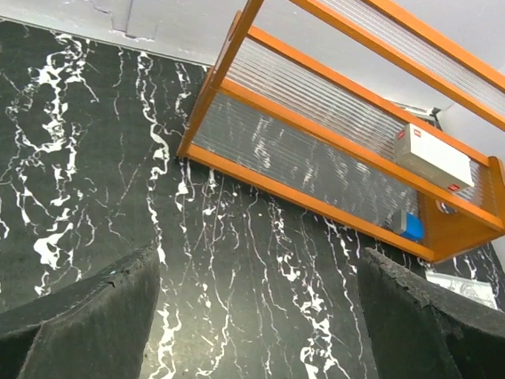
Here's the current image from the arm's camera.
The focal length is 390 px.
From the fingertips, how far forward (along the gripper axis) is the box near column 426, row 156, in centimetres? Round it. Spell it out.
Thirty centimetres
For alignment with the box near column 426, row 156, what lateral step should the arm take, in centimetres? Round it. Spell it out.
Twenty-two centimetres to the right
